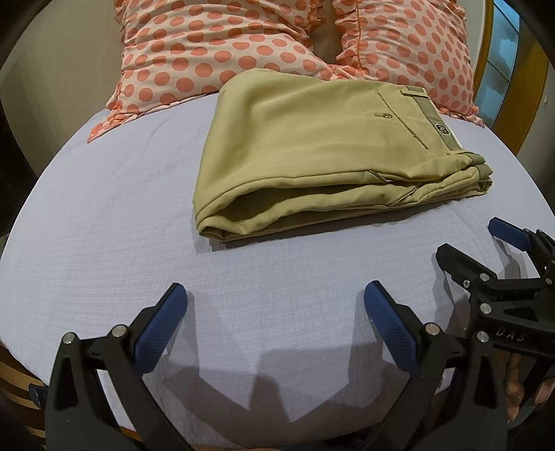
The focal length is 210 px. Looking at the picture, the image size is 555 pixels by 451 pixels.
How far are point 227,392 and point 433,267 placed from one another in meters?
0.15

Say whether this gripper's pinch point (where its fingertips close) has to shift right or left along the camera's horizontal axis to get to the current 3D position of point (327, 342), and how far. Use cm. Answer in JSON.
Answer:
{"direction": "right", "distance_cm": 2.7}

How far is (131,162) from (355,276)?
24.3 cm

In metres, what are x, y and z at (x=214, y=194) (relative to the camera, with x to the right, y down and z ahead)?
(-0.036, -0.019, 0.119)

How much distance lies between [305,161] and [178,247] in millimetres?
99

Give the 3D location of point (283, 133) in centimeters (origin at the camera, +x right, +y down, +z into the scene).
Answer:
(0.6, -8.3, 17.5)

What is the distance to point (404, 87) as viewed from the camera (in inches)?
9.58

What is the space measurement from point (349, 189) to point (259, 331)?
9.7 cm

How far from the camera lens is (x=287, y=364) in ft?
0.30

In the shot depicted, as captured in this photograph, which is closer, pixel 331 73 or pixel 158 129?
pixel 158 129

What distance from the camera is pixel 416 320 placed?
68 millimetres

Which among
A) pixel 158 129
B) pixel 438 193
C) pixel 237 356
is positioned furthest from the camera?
pixel 158 129

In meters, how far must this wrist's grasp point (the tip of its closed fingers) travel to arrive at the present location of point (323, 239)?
0.04

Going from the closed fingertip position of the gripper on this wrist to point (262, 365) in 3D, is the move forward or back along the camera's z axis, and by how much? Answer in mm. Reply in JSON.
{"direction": "back", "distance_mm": 39}

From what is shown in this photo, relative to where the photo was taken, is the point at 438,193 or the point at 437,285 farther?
the point at 438,193

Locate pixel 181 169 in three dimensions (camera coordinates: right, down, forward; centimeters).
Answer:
(-8.6, -5.3, 17.5)

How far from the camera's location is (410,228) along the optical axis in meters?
0.14

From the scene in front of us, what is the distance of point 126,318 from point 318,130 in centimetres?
21.1

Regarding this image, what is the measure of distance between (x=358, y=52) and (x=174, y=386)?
0.54 m

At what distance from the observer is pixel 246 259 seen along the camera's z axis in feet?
0.41

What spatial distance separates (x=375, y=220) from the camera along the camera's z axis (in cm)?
14.4

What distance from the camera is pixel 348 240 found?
13.4 cm

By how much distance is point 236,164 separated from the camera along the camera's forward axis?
0.15 m

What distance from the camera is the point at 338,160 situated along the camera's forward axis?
0.426 ft

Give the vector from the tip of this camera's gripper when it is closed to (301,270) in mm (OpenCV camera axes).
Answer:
(15, -10, -8)

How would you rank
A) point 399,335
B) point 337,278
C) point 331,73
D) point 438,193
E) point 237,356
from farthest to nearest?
1. point 331,73
2. point 438,193
3. point 337,278
4. point 237,356
5. point 399,335

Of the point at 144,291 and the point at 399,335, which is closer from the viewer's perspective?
the point at 399,335
